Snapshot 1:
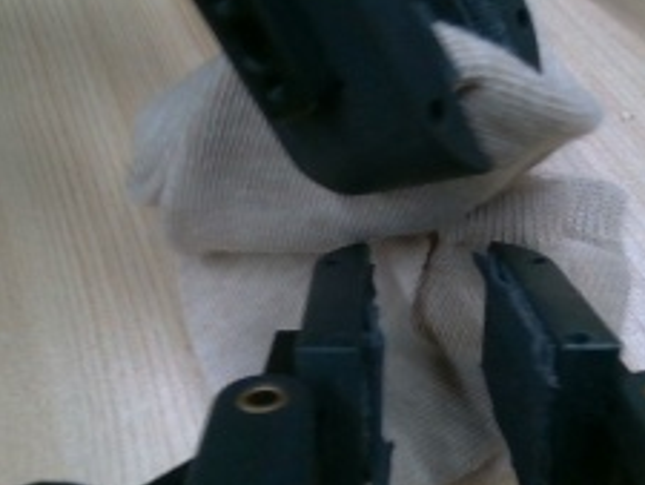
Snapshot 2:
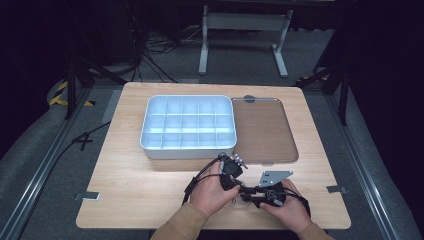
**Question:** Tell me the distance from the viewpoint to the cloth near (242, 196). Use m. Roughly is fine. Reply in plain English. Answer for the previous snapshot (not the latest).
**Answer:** 0.10m from the camera.

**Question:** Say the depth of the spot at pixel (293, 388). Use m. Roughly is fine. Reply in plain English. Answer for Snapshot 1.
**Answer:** It's roughly 0.06m from the lens.

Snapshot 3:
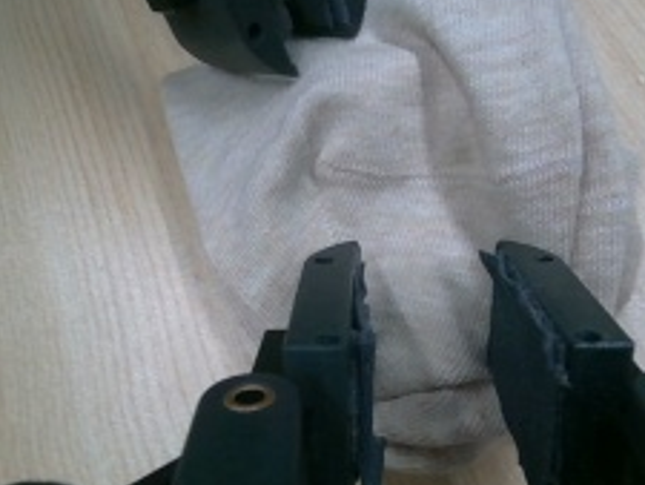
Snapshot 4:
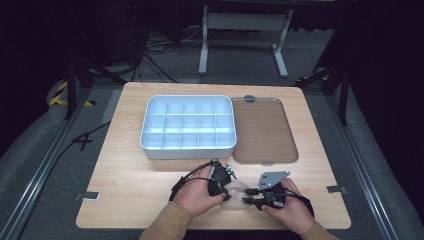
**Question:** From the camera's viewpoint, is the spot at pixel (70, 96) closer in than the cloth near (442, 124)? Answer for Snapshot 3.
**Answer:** No

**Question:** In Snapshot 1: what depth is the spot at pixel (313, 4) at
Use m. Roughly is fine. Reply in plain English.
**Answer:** It's roughly 0.06m from the lens.

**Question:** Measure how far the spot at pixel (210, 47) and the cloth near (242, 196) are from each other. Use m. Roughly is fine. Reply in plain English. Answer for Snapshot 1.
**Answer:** About 0.09m.

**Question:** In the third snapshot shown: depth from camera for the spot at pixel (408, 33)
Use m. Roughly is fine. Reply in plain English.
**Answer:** Somewhere near 0.10m.

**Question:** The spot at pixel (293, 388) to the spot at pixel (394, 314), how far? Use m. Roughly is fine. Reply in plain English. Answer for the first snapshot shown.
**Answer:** approx 0.04m

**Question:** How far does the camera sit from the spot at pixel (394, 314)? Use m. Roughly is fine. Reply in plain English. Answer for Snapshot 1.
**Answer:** I'd estimate 0.10m.

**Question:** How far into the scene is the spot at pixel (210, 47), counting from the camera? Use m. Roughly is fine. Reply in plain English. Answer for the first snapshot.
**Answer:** The depth is 0.18m.

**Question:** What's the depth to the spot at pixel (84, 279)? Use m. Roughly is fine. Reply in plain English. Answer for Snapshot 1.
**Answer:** Its depth is about 0.15m.

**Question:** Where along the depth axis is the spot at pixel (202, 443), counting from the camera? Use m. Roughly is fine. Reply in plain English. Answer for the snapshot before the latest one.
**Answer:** That's 0.06m.

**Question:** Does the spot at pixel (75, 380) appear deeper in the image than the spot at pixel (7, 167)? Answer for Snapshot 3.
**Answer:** No

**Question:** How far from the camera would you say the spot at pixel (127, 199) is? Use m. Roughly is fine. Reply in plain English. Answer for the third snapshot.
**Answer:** The depth is 0.14m.

